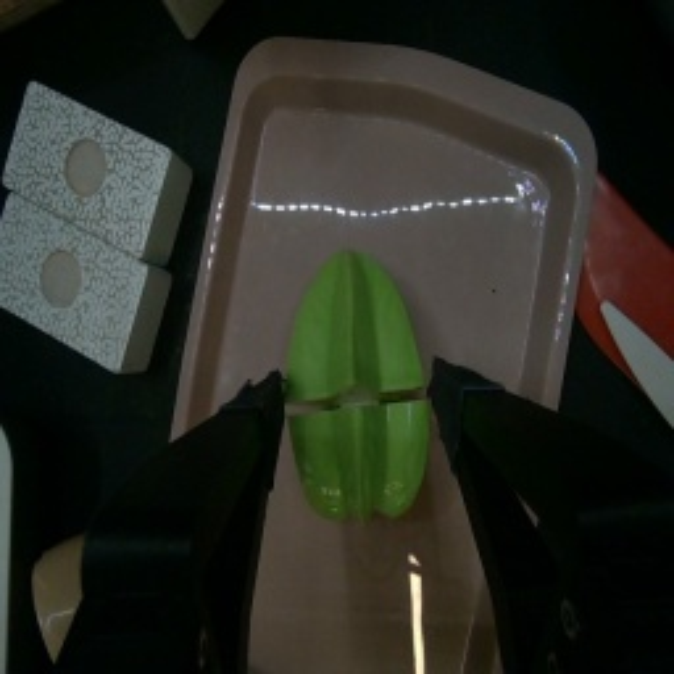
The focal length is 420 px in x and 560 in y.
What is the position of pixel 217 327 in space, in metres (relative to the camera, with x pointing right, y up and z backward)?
(-0.052, 0.003, -0.182)

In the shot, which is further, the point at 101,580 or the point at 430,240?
the point at 430,240

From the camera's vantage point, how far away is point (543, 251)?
0.556 ft

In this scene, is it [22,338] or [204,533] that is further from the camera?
[22,338]

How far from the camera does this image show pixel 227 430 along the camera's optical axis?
0.10m

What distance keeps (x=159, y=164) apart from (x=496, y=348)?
0.493 feet

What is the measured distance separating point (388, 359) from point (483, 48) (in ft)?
0.36

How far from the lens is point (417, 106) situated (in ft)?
0.56

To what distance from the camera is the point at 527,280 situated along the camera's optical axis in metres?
0.17

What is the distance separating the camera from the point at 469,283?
173 mm

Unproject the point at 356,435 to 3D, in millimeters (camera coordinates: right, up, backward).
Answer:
(7, -24, -137)

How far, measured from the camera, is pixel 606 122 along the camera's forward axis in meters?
0.17

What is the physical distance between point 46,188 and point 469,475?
0.19 m

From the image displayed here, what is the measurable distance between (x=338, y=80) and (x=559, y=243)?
103 millimetres

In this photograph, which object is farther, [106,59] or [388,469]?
[106,59]

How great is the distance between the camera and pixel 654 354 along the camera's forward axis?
16.2 centimetres

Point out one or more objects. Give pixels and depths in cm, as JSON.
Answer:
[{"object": "starfruit", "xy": [362, 422], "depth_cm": 13.8}, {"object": "pink tray", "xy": [398, 159], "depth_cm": 17.7}]

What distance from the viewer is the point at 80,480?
19.6 cm
